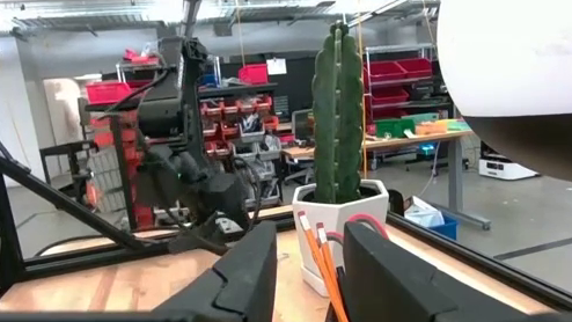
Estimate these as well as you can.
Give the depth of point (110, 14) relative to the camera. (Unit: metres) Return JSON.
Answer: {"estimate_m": 5.08}
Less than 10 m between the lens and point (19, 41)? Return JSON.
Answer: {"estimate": true}
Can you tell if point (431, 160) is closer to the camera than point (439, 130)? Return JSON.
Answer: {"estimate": false}
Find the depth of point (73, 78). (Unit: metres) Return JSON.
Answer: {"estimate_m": 5.14}
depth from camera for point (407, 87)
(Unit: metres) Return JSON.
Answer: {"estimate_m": 5.24}
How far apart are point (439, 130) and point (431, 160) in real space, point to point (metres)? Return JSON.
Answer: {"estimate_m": 2.38}
